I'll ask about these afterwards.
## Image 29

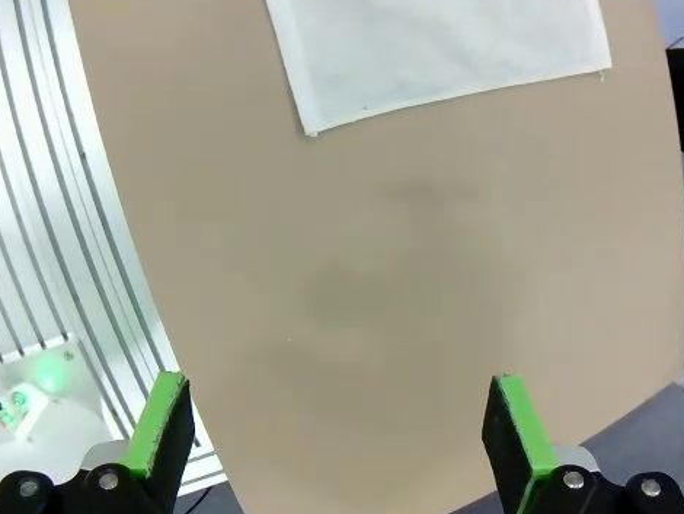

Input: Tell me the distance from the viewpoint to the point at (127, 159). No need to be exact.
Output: About 38 cm
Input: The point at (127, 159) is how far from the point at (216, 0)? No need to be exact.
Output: About 14 cm
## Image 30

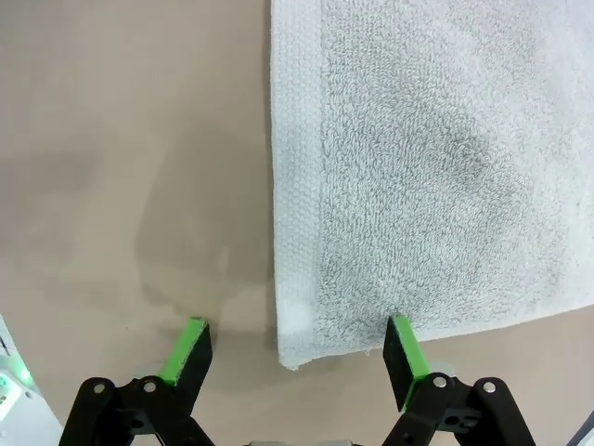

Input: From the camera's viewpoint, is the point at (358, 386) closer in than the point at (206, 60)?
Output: No
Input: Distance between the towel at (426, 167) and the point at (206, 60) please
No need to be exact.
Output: About 9 cm
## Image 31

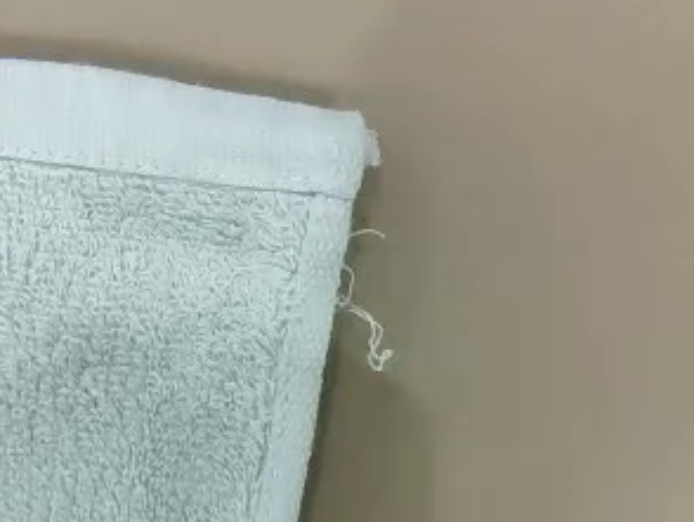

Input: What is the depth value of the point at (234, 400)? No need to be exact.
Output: About 14 cm
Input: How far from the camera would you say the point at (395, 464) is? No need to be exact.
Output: About 15 cm
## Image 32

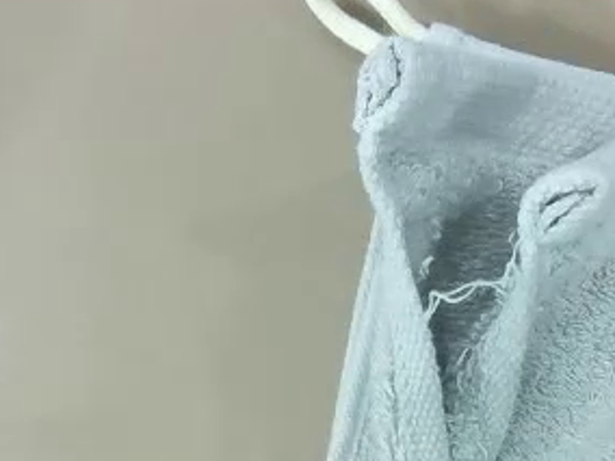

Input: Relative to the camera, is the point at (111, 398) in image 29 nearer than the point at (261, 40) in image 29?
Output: No
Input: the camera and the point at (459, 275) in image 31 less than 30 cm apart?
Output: Yes
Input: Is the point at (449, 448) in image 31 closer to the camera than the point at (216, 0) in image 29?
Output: Yes
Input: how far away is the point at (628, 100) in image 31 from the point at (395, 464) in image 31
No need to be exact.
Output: About 8 cm
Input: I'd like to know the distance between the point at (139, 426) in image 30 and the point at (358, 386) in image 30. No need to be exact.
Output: About 12 cm
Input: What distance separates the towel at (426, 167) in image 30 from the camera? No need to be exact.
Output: About 12 cm
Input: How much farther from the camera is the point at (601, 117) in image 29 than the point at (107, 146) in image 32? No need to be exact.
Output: 27 cm
